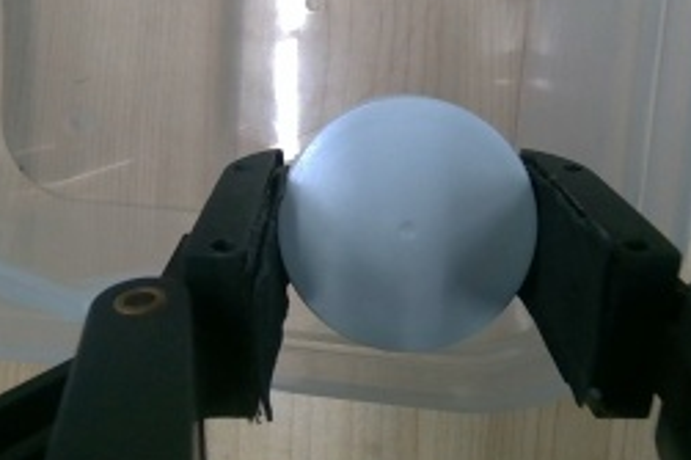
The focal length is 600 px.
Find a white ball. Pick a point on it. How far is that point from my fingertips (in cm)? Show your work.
Where the fingertips would meet: pixel (389, 205), depth ≈ 11.4 cm
White ball: pixel (408, 210), depth ≈ 9.0 cm
Forward = object depth − fingertip depth = 9.0 − 11.4 = -2.4 cm
Right of the fingertips ≈ 0.1 cm
Down from the fingertips ≈ -0.1 cm
Distance = √(forward² + right² + down²) = √((-2.4)² + 0.1² + (-0.1)²) = 2.4 cm
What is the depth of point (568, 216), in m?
0.08
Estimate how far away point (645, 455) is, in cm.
20.3
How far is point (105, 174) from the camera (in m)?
0.21
